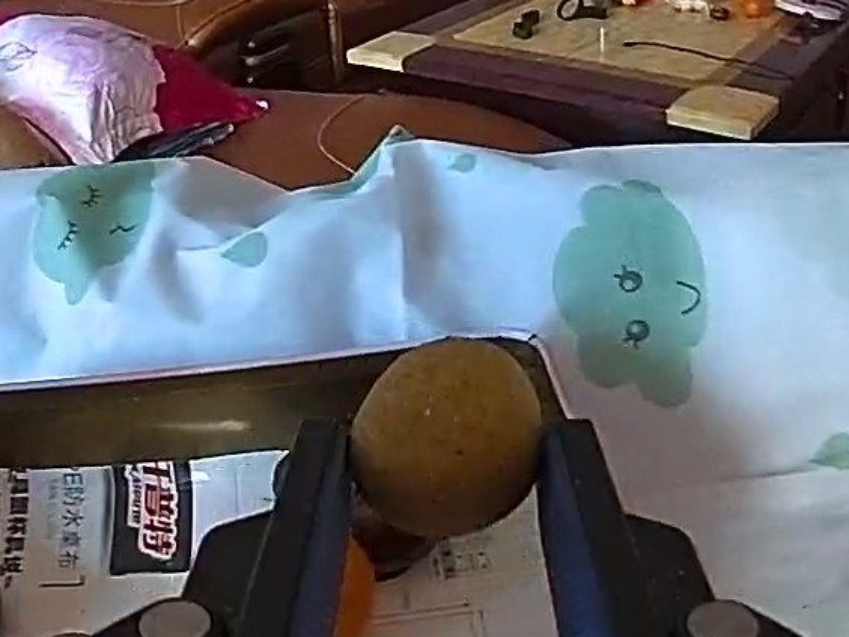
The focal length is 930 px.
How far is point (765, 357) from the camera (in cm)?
25.0
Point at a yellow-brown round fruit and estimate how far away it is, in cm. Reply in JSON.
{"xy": [446, 432], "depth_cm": 11.2}
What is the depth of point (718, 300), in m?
0.257
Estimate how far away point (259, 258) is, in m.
0.266
